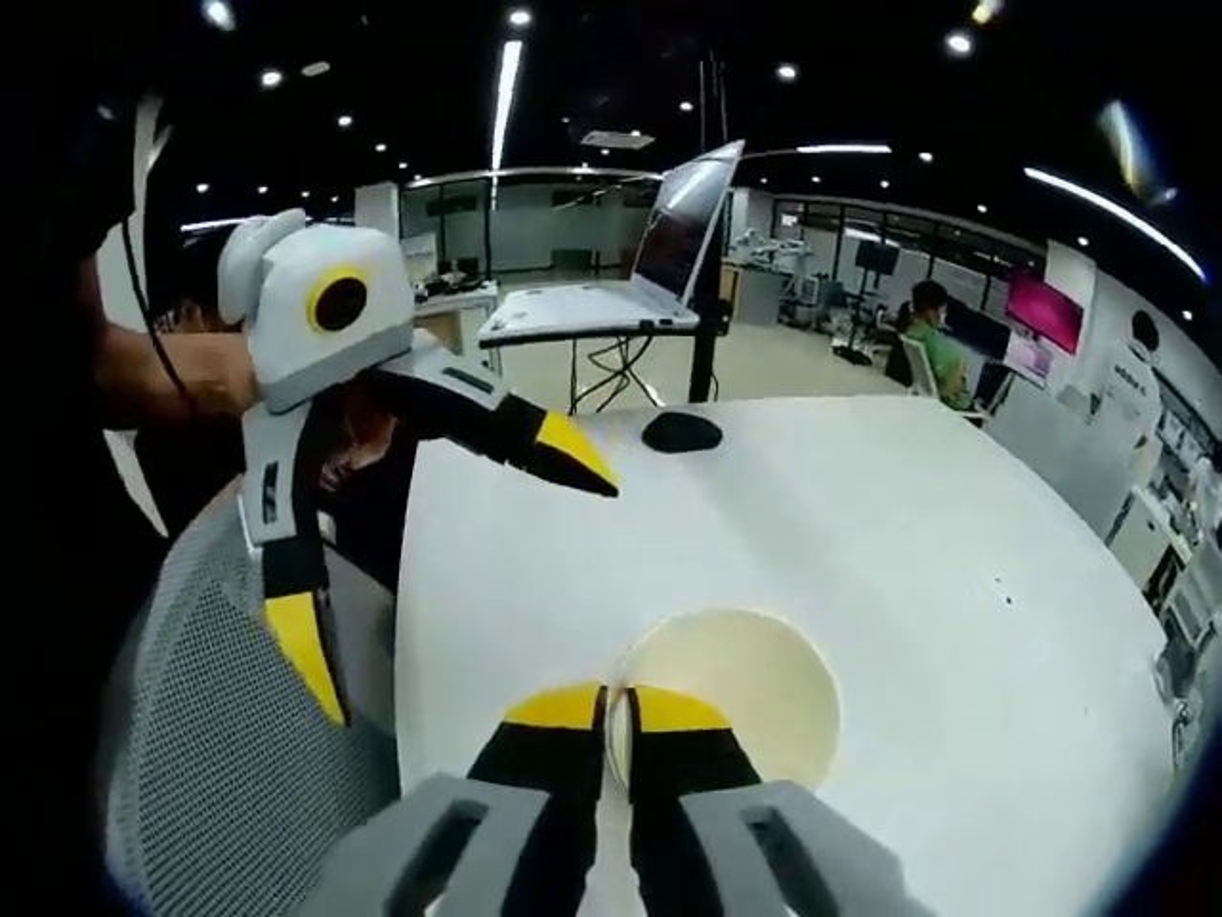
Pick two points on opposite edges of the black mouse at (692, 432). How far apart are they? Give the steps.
True span ~ 10.4 cm
Opposite edges: (642, 432), (720, 432)
Span in pixels = 720 - 642 = 78 px
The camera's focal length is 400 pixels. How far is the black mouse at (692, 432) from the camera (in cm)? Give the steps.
Depth = focal length * true span / span in pixels = 400 * 10.4 / 78 = 53.3 cm
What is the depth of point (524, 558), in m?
0.35
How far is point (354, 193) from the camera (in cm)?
374.9
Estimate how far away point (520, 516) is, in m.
0.40
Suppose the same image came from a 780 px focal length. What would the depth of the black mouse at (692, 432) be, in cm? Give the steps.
Depth = focal length * true span / span in pixels = 780 * 10.4 / 78 = 104.0 cm
